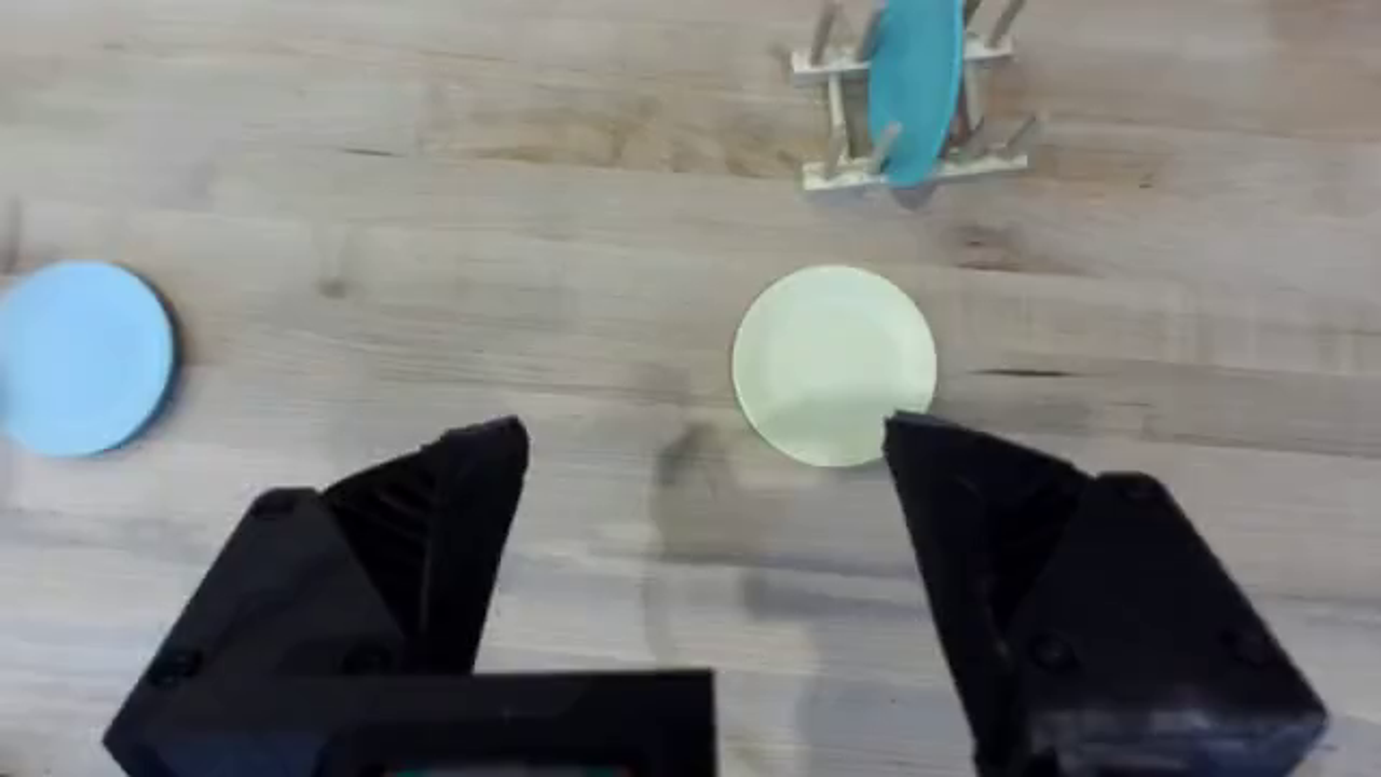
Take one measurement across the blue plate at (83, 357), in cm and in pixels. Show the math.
Real span ~ 11.5 cm
Edge pixels: (91, 262), (91, 456)
Apparent span = 456 - 262 = 194 px
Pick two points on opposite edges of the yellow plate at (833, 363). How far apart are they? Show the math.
Real span ~ 11.4 cm
Edge pixels: (761, 435), (903, 293)
Apparent span = sqrt((903 - 761)**2 + (435 - 293)**2) = 201 px
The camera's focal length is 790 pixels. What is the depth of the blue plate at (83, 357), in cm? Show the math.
Distance = focal length * real span / apparent span = 790 * 11.5 / 194 = 46.8 cm
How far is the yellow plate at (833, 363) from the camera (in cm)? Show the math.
Distance = focal length * real span / apparent span = 790 * 11.4 / 201 = 44.8 cm
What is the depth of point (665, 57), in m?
0.473
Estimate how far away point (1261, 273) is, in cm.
45.2
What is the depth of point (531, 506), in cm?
45.3
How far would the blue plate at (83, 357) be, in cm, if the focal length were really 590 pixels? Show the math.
Distance = focal length * real span / apparent span = 590 * 11.5 / 194 = 35.0 cm
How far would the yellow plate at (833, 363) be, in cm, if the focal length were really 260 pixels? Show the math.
Distance = focal length * real span / apparent span = 260 * 11.4 / 201 = 14.7 cm
